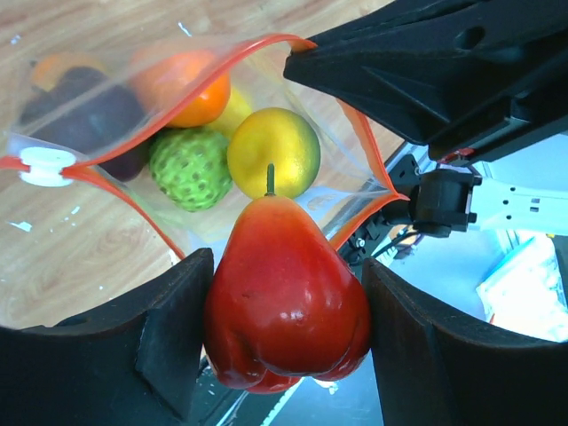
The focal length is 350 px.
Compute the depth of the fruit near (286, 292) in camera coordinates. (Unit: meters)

0.110 m

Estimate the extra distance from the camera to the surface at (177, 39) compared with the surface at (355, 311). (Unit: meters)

0.255 m

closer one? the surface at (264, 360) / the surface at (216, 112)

The surface at (264, 360)

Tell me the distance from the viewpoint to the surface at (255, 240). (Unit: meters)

0.129 m

